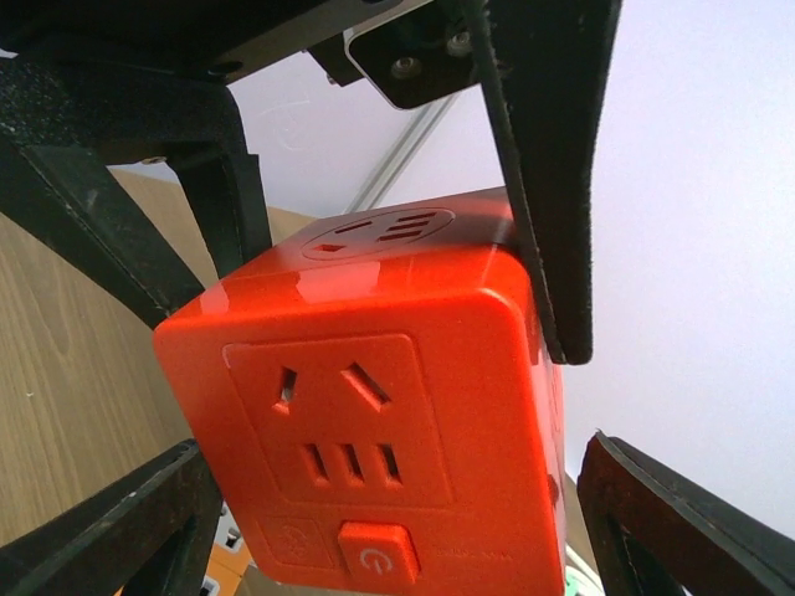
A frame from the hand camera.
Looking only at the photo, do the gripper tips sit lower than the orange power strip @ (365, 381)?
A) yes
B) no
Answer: A
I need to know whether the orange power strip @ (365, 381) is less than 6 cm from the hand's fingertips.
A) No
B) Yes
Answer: B
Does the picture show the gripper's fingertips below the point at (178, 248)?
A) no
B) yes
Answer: B
